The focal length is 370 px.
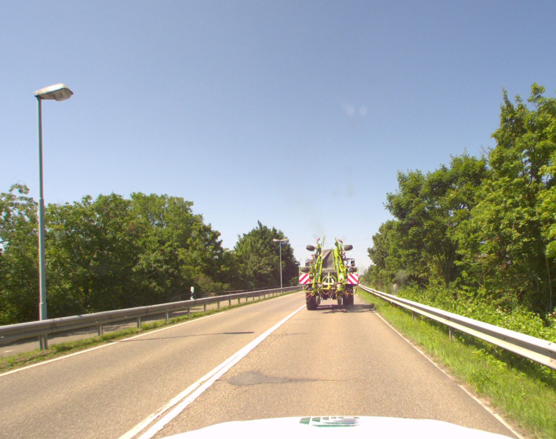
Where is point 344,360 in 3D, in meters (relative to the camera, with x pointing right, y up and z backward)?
(1.21, -2.52, -6.31)

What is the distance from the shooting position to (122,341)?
978 cm

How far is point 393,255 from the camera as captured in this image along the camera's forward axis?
126 ft

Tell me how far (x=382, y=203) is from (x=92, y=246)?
50.3 feet

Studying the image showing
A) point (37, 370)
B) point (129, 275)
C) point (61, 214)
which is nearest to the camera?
point (37, 370)

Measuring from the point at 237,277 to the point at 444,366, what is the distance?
45.2 m

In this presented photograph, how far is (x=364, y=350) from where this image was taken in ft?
23.2

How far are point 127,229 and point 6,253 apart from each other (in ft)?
18.3

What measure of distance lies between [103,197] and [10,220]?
17.0 ft

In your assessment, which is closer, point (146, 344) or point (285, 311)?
point (146, 344)

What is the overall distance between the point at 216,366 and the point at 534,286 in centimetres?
1274

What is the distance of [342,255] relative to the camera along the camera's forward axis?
57.3 ft

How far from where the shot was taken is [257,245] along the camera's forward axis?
211 ft

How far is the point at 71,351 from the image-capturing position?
839cm

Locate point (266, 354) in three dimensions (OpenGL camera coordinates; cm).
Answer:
(-22, -271, -728)

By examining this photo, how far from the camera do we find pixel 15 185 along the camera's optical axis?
594 inches

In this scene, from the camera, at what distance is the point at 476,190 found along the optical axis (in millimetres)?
17860

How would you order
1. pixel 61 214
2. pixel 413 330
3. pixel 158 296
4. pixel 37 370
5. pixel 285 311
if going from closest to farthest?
pixel 37 370
pixel 413 330
pixel 285 311
pixel 61 214
pixel 158 296

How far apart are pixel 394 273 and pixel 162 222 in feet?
130

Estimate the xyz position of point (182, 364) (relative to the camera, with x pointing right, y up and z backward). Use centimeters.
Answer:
(-170, -259, -661)

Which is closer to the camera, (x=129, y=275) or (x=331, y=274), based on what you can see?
(x=331, y=274)

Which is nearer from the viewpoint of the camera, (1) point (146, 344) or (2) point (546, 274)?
(1) point (146, 344)

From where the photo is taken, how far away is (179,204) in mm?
64478
